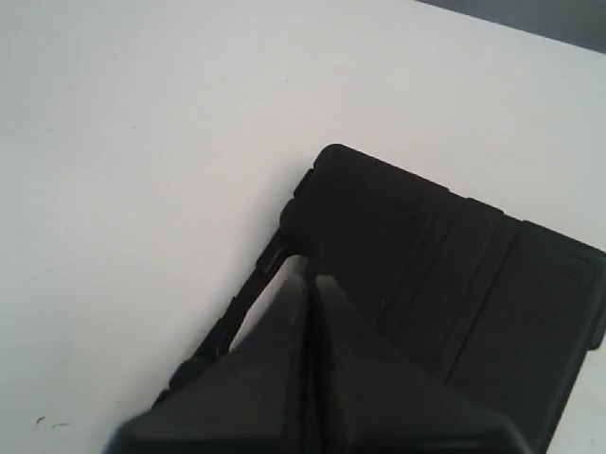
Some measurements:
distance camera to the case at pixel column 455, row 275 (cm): 29.7
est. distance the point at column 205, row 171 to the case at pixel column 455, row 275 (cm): 23.7
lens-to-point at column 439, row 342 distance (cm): 28.4
